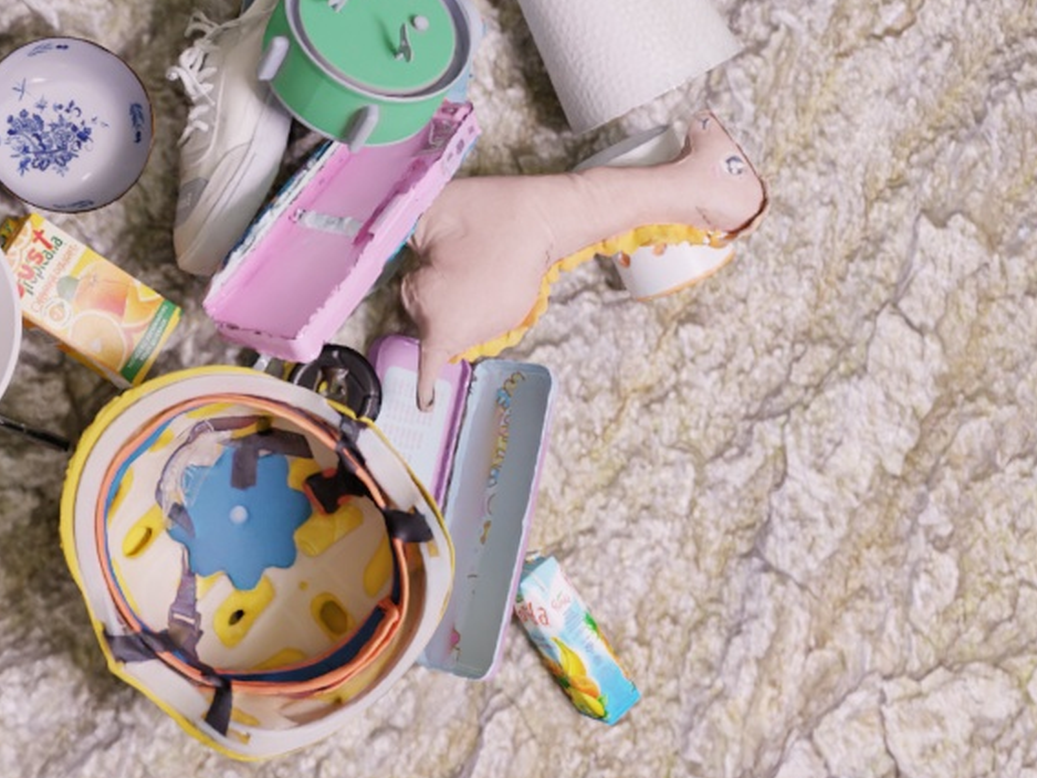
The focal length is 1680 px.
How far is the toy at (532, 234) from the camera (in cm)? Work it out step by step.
Edges: (406, 319), (734, 137)
True size ≈ 25.3 cm
Apparent size = √((734 − 406)² + (319 − 137)²) = 375 px
Depth = focal length × true size / apparent size = 1680 × 25.3 / 375 = 113.3 cm
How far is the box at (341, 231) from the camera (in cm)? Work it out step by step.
Edges: (451, 102), (260, 353)
True size ≈ 20.3 cm
Apparent size = √((451 − 260)² + (353 − 102)²) = 315 px
Depth = focal length × true size / apparent size = 1680 × 20.3 / 315 = 108.3 cm
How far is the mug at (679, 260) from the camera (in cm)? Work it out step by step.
Edges: (620, 141), (680, 289)
True size ≈ 11.6 cm
Apparent size = √((680 − 620)² + (289 − 141)²) = 160 px
Depth = focal length × true size / apparent size = 1680 × 11.6 / 160 = 121.8 cm
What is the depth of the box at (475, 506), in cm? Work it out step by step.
Edges: (487, 359), (430, 669)
True size ≈ 21.3 cm
Apparent size = √((487 − 430)² + (669 − 359)²) = 315 px
Depth = focal length × true size / apparent size = 1680 × 21.3 / 315 = 113.6 cm
